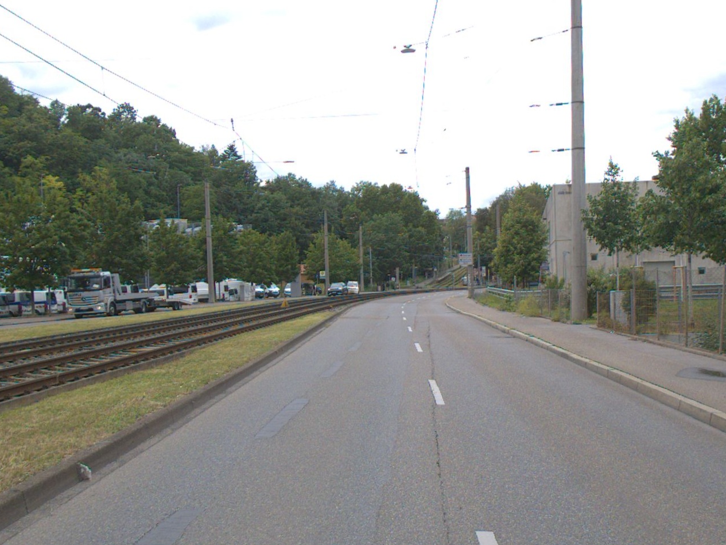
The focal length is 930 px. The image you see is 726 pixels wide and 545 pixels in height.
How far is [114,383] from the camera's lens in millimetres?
13868

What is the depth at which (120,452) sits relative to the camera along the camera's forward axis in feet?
26.8

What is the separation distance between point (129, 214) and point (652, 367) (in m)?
59.0

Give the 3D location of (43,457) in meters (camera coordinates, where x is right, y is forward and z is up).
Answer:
(-2.59, 7.57, -1.43)

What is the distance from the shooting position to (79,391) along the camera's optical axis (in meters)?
12.8

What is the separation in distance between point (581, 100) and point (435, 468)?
93.9 feet

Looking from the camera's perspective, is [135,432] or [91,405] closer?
[135,432]

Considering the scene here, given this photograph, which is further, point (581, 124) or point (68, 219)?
point (68, 219)

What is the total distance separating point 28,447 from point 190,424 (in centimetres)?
211

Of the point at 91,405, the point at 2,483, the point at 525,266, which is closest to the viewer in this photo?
the point at 2,483

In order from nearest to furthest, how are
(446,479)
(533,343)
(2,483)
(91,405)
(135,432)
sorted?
1. (2,483)
2. (446,479)
3. (135,432)
4. (91,405)
5. (533,343)

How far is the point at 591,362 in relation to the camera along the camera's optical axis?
676 inches

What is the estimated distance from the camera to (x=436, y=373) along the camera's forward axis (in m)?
15.6

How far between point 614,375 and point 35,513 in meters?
11.2

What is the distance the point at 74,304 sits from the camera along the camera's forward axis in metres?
54.7

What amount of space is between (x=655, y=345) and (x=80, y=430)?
14.0 metres

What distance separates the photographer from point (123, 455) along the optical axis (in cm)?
818

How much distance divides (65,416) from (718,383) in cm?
865

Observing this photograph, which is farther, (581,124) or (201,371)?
(581,124)

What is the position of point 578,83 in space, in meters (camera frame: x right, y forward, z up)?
(7.95, 34.12, 6.65)

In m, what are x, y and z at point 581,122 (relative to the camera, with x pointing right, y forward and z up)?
(8.08, 34.15, 5.31)

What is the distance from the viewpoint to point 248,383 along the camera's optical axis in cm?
1405

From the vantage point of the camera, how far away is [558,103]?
113ft
